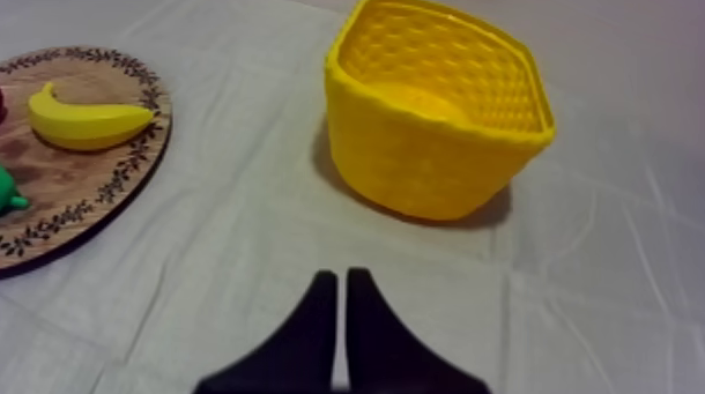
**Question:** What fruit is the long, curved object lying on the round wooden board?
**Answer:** a banana

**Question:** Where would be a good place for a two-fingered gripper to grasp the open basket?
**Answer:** by its rim

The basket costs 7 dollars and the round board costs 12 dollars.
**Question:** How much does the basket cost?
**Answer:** 7 dollars

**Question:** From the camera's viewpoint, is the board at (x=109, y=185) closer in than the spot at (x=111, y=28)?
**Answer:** yes

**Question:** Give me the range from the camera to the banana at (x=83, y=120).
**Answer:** 31.1 centimeters, roughly.

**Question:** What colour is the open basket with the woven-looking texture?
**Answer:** yellow

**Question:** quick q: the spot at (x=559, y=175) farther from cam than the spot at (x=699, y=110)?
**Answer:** no

